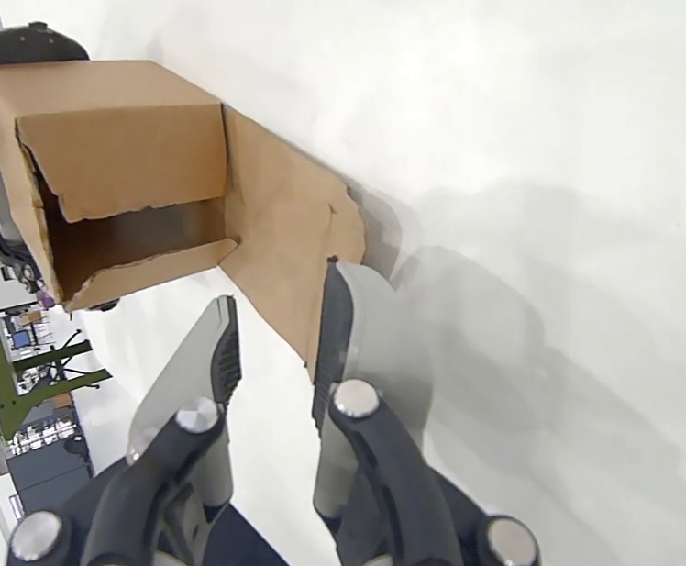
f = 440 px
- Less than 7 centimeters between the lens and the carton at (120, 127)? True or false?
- false
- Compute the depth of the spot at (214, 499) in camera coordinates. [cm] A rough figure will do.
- ~8 centimeters
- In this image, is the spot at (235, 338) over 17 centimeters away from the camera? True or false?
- false
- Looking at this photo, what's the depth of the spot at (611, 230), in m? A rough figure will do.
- ~0.09 meters
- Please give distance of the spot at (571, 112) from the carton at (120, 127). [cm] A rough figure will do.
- ~14 centimeters
